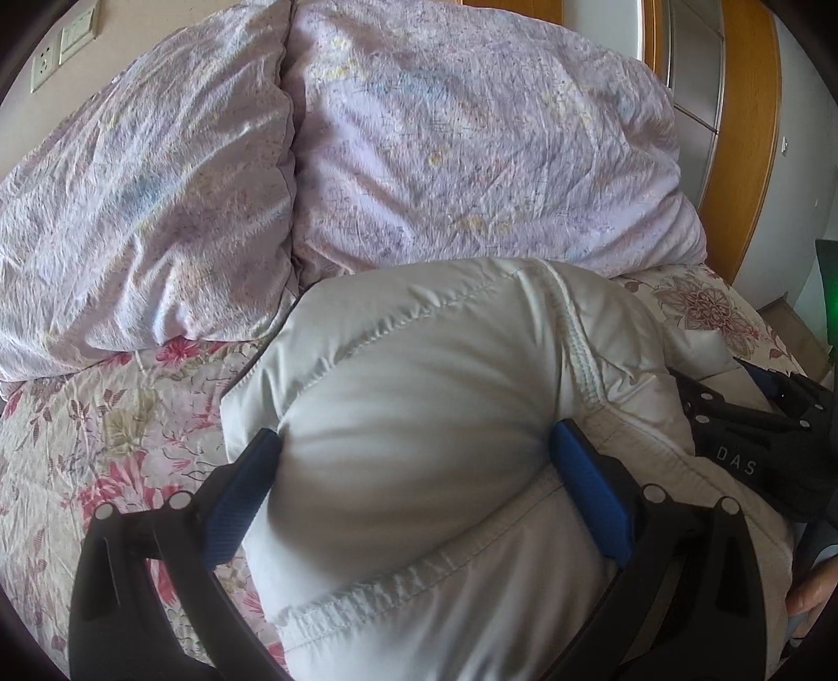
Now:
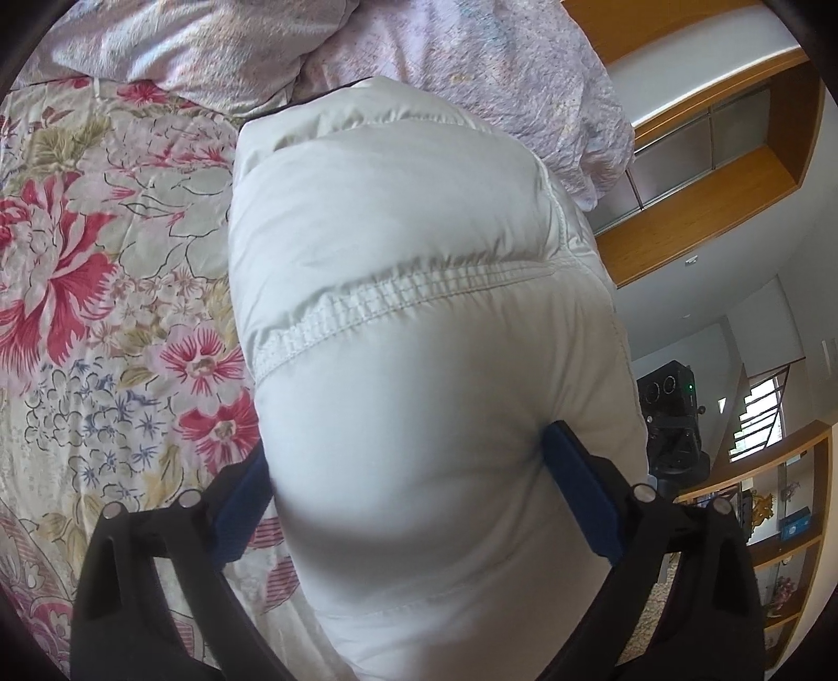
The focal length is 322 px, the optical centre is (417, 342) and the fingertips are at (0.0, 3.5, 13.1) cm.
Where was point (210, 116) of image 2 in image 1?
[238, 349]
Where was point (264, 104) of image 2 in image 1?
[277, 314]
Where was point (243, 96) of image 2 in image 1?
[253, 317]
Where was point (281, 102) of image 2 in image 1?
[290, 302]
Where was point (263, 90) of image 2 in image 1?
[265, 303]
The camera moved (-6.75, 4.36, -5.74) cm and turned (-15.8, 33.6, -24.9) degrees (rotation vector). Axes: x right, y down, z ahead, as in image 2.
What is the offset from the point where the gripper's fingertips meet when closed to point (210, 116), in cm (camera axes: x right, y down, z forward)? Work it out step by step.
Same point in image 1: (238, 349)
Lens distortion: too large to triangulate
Depth by eye ≈ 16.1 cm
Right of the camera ≈ -15.9 cm
Down from the camera ≈ -17.4 cm
Offset = (right, down, depth) - fingertips = (-15.9, -17.4, 16.1) - (0.0, 3.5, 13.1) = (-15.9, -20.9, 3.0) cm
Between the fingers? no
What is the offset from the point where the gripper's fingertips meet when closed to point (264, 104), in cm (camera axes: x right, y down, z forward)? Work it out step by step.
Same point in image 1: (277, 314)
Lens distortion: too large to triangulate
Depth by eye ≈ 18.4 cm
Right of the camera ≈ -12.4 cm
Down from the camera ≈ -19.2 cm
Offset = (right, down, depth) - fingertips = (-12.4, -19.2, 18.4) - (0.0, 3.5, 13.1) = (-12.4, -22.7, 5.3) cm
Between the fingers? no
